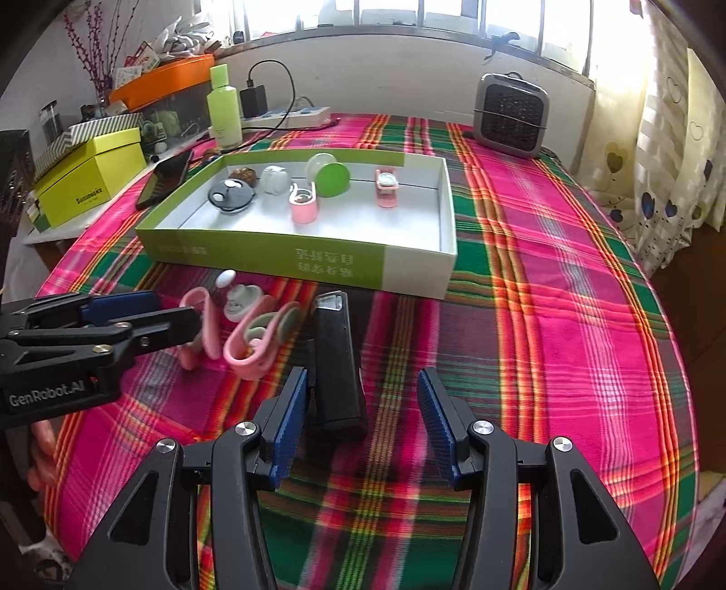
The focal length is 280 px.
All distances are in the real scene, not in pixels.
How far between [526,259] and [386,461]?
17.9 cm

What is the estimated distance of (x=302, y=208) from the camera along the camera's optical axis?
20.4cm

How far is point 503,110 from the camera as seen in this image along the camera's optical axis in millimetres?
306

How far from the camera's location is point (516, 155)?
1.162 ft

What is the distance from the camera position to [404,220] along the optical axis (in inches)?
8.51

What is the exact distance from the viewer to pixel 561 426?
0.110 metres

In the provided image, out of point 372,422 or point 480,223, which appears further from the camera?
point 480,223

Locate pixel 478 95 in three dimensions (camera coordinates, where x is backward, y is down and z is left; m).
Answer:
(-0.316, -0.328, -0.184)

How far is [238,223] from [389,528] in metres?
0.242

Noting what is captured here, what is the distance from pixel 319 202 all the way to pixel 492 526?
24.8 centimetres

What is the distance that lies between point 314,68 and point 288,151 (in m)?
0.458

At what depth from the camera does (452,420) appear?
0.079 meters

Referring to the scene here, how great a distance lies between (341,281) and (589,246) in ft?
0.826

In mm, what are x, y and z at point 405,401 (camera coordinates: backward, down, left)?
(-127, 46, -21)

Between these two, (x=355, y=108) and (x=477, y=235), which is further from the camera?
(x=355, y=108)

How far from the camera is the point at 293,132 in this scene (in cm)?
40.8

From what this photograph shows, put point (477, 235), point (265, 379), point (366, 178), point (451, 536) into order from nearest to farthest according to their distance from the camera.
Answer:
point (451, 536)
point (265, 379)
point (477, 235)
point (366, 178)

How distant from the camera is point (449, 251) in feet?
0.497

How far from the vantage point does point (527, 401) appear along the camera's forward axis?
12.1 cm

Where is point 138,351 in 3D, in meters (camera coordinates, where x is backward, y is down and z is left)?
(-0.094, 0.020, 0.099)

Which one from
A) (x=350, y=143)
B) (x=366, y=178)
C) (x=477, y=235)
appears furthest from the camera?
(x=350, y=143)

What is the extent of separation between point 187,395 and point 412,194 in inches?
9.45

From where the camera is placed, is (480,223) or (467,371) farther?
(480,223)
